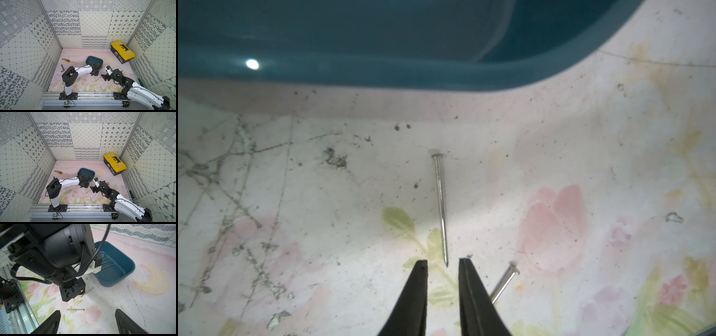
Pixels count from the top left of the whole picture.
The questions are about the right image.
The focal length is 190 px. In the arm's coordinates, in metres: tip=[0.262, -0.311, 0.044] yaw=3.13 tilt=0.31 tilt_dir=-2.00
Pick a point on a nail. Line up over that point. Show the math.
Nail: pixel (441, 209)
Where the gripper would land: (438, 236)
Offset right in the picture: about 0.002 m
Offset up in the picture: about 0.018 m
Picture right, in the arm's axes = (cos(yaw), sin(yaw)) = (cos(3.13), sin(3.13)) = (-1.000, 0.012)
Picture up, in the arm's axes = (-sin(yaw), cos(yaw)) = (-0.012, -1.000)
Move = offset right * picture right + offset up * picture up = 0.002 * (-1.000, 0.012) + 0.018 * (-0.012, -1.000) = (-0.002, -0.018) m
Goal = tip + move = (0.262, -0.311) + (-0.002, -0.018) = (0.260, -0.329) m
Distance to move = sqrt((-0.002)^2 + (-0.018)^2) = 0.018 m
Lined up to begin with (within 0.02 m)? 0.018 < 0.02, so yes
